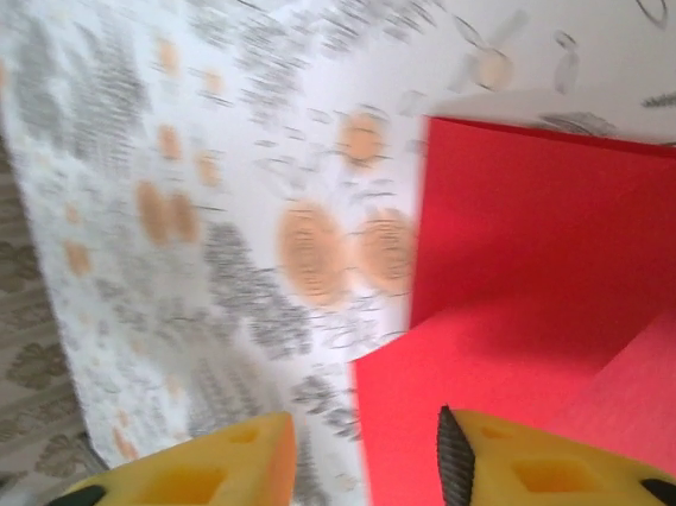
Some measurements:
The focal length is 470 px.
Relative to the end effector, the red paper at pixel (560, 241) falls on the right.
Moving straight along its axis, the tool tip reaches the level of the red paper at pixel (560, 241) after 26 millimeters.
